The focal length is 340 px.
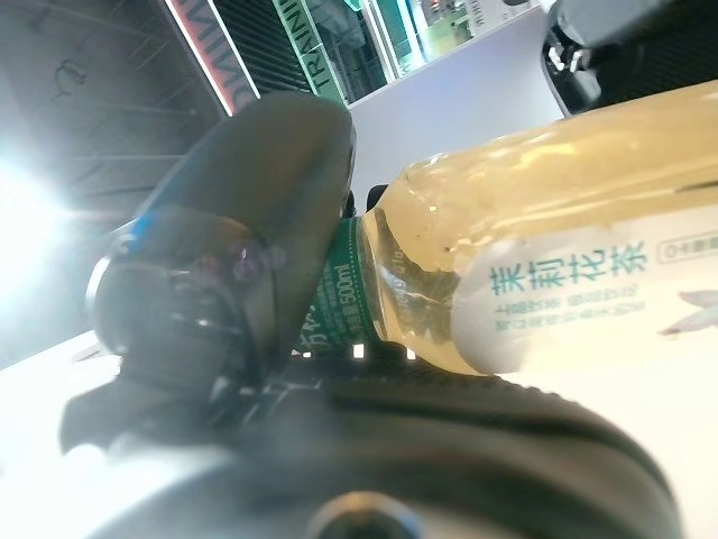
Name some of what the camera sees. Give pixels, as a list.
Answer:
- bottle (560, 282)

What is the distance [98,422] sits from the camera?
5.0 centimetres
